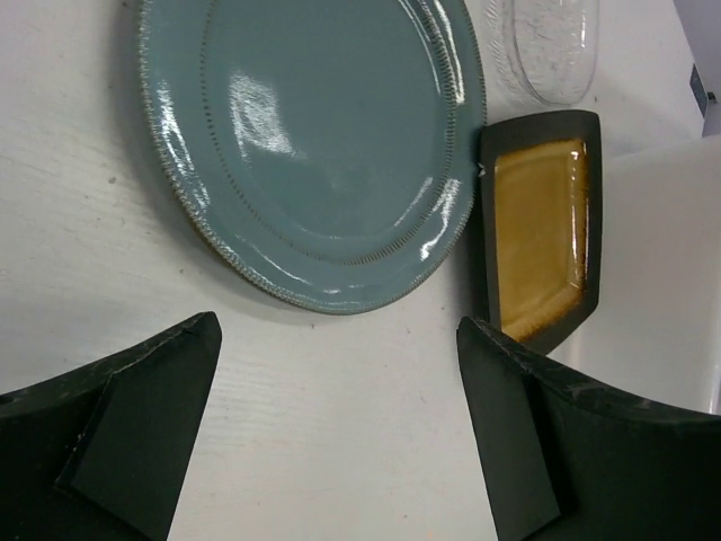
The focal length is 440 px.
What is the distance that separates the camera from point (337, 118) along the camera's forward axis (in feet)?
0.793

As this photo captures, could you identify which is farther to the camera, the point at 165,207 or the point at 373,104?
the point at 373,104

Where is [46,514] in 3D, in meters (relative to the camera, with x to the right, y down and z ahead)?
(-0.050, 0.039, 0.071)

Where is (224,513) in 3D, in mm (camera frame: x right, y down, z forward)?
(-66, 123, 226)

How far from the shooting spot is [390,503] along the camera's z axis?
0.309 metres

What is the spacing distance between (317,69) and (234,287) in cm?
12.1

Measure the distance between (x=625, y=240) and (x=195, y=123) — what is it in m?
0.405

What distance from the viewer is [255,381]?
0.755 feet

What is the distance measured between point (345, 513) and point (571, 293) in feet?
0.963

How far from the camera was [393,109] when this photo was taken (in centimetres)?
26.4

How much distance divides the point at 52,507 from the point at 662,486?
90 mm

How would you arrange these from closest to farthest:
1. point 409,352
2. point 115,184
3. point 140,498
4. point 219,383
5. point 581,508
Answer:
1. point 581,508
2. point 140,498
3. point 115,184
4. point 219,383
5. point 409,352

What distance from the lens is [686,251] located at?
0.374 m

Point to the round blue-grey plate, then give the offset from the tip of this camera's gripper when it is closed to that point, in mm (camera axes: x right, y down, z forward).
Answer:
(316,147), offset (-14, -84, 85)

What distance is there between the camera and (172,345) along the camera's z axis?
0.375 ft

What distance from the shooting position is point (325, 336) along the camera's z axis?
0.840 feet

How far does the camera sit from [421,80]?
27.1cm

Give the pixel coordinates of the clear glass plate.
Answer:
(552, 45)

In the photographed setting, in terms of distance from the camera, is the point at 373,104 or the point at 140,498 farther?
the point at 373,104
